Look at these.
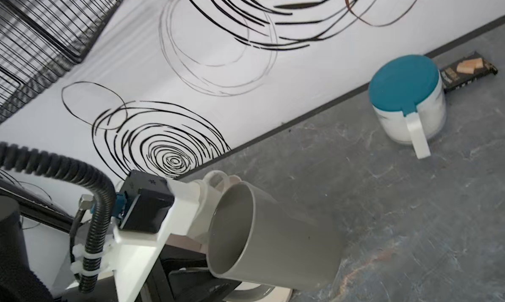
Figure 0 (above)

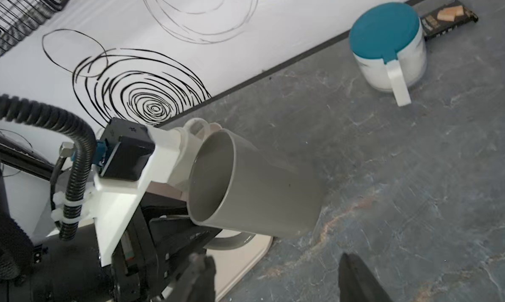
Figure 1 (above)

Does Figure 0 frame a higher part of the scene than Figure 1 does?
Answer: Yes
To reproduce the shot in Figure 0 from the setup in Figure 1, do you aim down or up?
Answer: Up
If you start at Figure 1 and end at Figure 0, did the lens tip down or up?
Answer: Up
